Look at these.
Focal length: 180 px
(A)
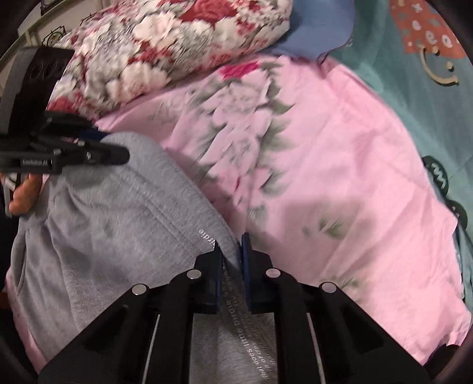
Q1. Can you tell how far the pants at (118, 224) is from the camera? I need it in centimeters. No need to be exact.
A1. 13 cm

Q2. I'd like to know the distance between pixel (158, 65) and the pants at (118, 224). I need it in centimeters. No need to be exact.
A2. 22 cm

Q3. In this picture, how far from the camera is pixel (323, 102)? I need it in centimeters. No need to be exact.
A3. 20 cm

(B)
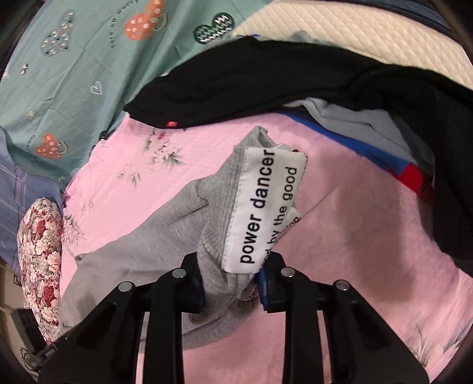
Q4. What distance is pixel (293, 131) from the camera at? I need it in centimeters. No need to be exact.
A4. 22 cm

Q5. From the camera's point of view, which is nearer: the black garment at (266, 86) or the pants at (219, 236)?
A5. the pants

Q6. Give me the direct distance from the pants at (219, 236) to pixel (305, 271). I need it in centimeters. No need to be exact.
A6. 10 cm

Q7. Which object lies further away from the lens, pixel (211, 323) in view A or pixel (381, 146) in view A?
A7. pixel (381, 146) in view A

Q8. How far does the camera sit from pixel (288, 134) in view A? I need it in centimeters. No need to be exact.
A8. 19 cm

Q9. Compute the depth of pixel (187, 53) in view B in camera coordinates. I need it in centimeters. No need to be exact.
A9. 46 cm

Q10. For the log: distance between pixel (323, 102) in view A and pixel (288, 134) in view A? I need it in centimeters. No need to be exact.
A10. 8 cm

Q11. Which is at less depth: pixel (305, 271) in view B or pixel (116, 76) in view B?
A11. pixel (305, 271) in view B

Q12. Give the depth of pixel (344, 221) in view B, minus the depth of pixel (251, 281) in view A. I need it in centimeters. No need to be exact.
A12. 7 cm

